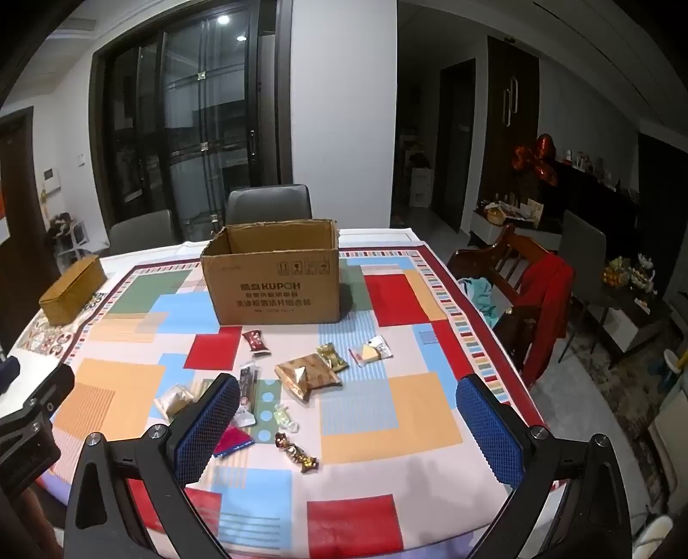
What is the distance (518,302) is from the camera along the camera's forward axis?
688 millimetres

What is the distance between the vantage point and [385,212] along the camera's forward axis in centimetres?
157.9

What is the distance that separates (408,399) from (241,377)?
0.798 feet

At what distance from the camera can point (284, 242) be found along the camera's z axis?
52.7 cm

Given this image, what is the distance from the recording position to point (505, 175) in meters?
2.102

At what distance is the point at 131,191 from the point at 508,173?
3508 millimetres

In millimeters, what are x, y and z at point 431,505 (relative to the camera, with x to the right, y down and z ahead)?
(95, 237, 220)

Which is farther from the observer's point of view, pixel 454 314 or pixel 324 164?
pixel 324 164

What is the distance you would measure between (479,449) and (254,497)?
0.284m

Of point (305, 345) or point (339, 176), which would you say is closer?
point (305, 345)

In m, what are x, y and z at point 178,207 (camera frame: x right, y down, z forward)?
(-1.191, -0.627, 1.518)

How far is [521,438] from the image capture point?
0.198 feet

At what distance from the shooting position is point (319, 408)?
0.339 m

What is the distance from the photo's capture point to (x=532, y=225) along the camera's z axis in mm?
2077

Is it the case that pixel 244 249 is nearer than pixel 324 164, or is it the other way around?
pixel 244 249

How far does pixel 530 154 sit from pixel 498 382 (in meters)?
2.599

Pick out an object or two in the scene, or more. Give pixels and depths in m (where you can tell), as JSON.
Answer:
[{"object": "red garment", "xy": [538, 301], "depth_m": 0.606}, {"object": "open cardboard box", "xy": [271, 284], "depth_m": 0.419}, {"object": "gold-brown packet", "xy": [306, 374], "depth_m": 0.346}, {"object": "woven lidded box", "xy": [73, 290]}, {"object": "dark foil candy", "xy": [297, 454], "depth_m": 0.267}]

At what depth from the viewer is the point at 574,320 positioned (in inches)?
59.83
